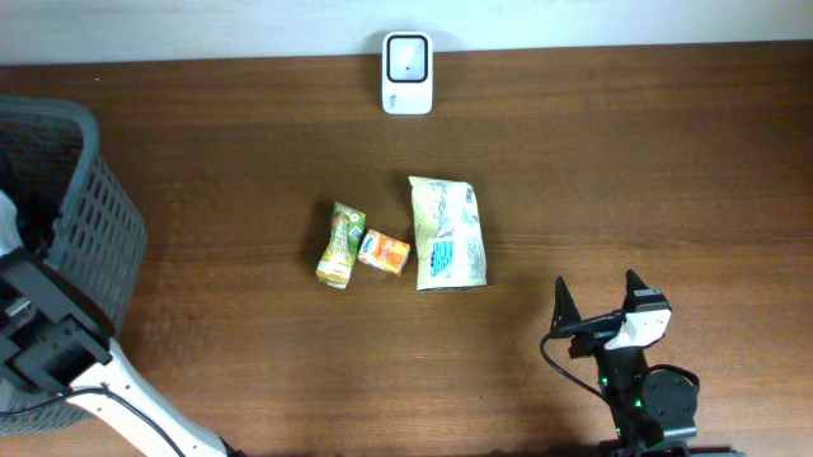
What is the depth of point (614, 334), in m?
0.698
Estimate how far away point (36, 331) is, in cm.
55.6
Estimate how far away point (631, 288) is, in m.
0.773
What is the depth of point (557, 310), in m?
0.757
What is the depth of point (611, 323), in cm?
70.3
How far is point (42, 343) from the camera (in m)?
0.553
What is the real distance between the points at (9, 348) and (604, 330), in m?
0.628
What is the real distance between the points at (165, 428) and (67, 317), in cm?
16.1
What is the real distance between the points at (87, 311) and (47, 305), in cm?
3.4
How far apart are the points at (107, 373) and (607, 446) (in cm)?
57.2
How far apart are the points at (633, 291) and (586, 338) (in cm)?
12.6
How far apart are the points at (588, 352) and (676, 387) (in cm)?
13.9
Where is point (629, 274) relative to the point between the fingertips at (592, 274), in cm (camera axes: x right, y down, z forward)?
4.8, 0.0, -0.2
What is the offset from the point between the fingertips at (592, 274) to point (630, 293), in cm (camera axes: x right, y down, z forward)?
5.1, 2.5, 0.1
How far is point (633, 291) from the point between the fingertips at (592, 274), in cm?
5.9
